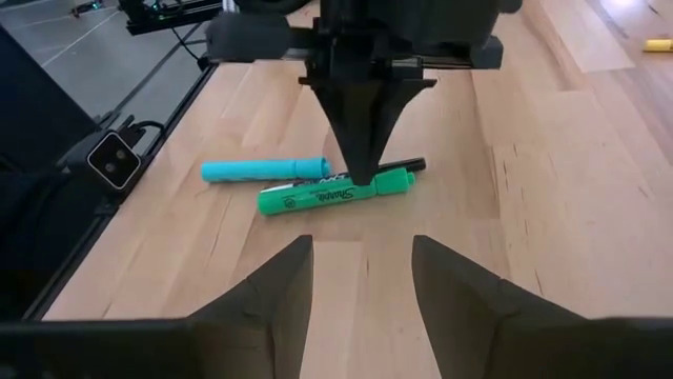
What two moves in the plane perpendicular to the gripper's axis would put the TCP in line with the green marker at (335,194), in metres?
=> The gripper should go 0.009 m to the left and 0.038 m down.
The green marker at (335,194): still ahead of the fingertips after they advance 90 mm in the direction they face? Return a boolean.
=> true
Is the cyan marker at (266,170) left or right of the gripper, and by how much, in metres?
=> About 0.069 m to the left.
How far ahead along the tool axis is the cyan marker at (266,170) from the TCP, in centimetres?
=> Around 18.6 cm to go.
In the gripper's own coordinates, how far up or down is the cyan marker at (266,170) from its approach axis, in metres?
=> For the arm to point straight at the cyan marker at (266,170), its up/down shift in the end effector's frame is 0.030 m down.
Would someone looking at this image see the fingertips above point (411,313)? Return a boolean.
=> True.
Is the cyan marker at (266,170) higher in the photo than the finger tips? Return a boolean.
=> True.
